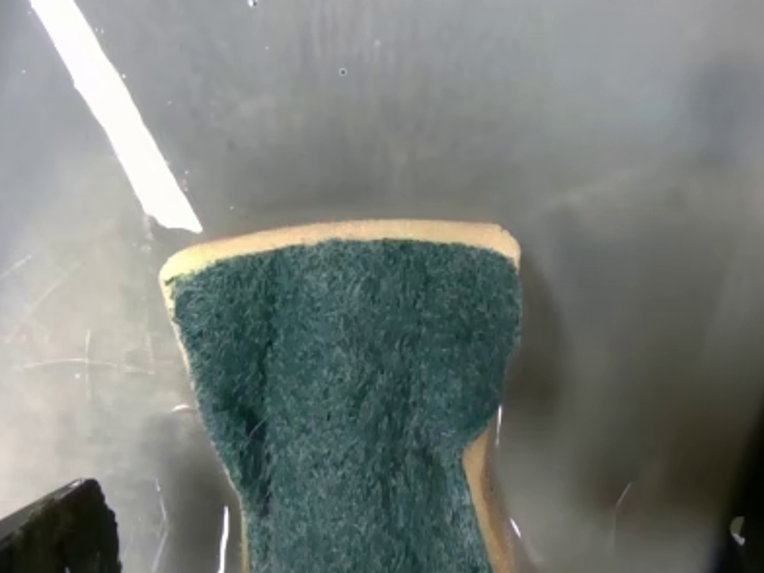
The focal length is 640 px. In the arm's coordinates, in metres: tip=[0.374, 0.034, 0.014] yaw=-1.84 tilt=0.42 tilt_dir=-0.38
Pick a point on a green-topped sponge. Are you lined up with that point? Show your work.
Green-topped sponge: pixel (342, 427)
Going straight down, the gripper lands at: (423, 513)
Offset right in the picture: about -0.012 m
Offset up in the picture: about 0.014 m
Picture right, in the arm's axes = (cos(yaw), sin(yaw)) = (cos(-1.84), sin(-1.84)) = (-0.266, -0.964)
Picture up, in the arm's axes = (-sin(yaw), cos(yaw)) = (0.964, -0.266)
Move = offset right * picture right + offset up * picture up = -0.012 * (-0.266, -0.964) + 0.014 * (0.964, -0.266) = (0.017, 0.008) m
Goal = tip + move = (0.374, 0.034) + (0.017, 0.008) = (0.391, 0.042) m
Distance to move = sqrt(0.017^2 + 0.008^2) = 0.019 m
Lined up (within 0.02 m)? 0.019 < 0.02, so yes
